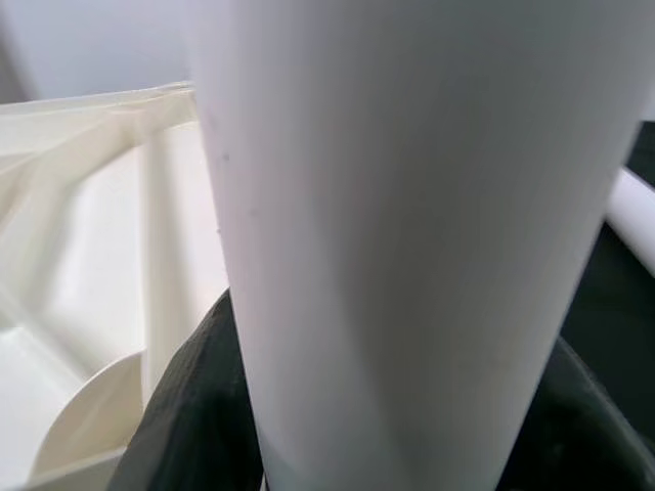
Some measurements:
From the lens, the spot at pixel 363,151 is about 1.6 in away.
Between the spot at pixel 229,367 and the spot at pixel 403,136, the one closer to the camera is the spot at pixel 403,136.
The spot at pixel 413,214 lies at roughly 1.7 in from the camera.
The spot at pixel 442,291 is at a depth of 1.9 in.
